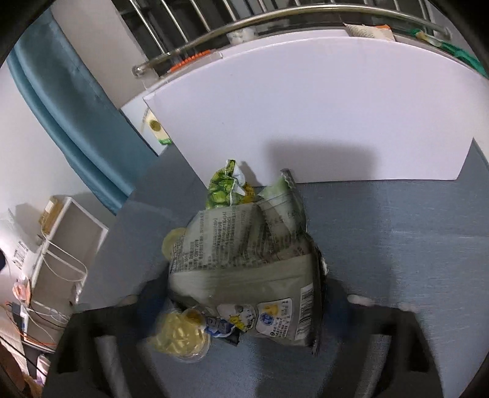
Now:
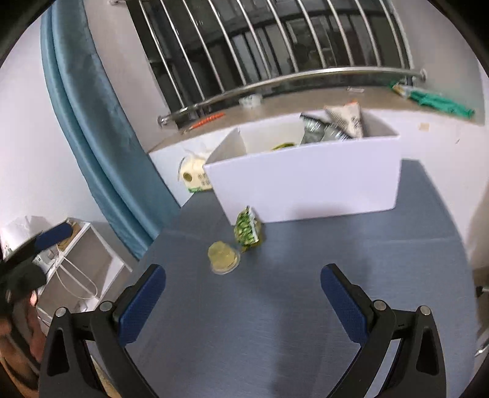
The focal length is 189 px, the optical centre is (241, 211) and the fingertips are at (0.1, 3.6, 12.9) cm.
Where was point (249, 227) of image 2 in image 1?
[228, 200]
